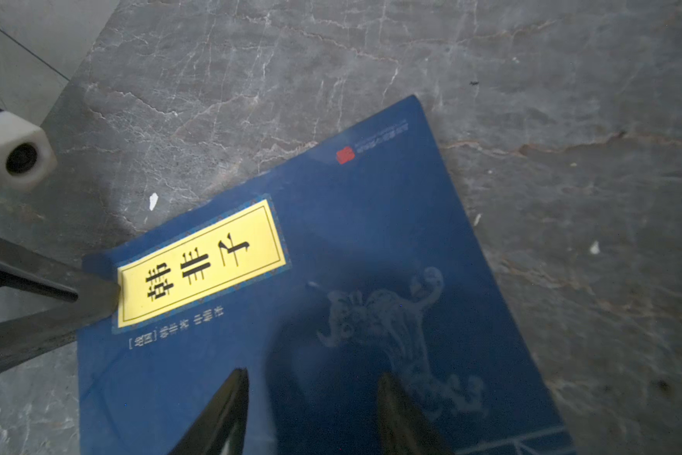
finger alignment to the yellow label at (233,250) ... Left by 4 centimeters and up by 2 centimeters
the outer navy book at (378,296) approach-axis distance ahead of gripper ... 2 centimeters
approach-axis distance from the jaw tips to the yellow label at (233,250) ... 5 centimeters
the outer navy book at (378,296) horizontal side vs hand ... Right
